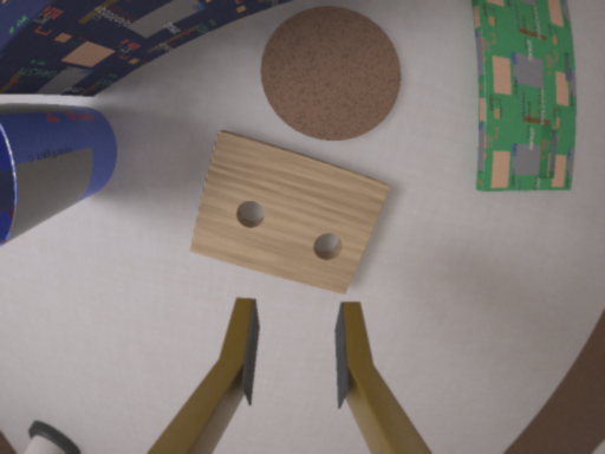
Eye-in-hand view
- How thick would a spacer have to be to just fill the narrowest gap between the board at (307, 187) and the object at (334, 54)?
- roughly 1.1 centimeters
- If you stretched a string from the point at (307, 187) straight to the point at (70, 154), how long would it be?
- roughly 13.6 centimeters
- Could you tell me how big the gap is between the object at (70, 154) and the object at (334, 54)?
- roughly 10.4 centimeters
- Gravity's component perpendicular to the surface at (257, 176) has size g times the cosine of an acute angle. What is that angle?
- roughly 0 degrees
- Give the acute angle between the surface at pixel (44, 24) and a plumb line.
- roughly 0 degrees
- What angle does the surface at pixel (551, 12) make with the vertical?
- roughly 90 degrees
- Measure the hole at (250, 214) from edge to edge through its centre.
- roughly 1.7 centimeters
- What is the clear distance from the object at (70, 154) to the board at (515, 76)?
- roughly 24.9 centimeters
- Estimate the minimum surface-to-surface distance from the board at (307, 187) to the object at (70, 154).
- roughly 6.8 centimeters
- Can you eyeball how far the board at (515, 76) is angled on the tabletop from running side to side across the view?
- roughly 87 degrees
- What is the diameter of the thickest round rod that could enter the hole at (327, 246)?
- roughly 1.8 centimeters
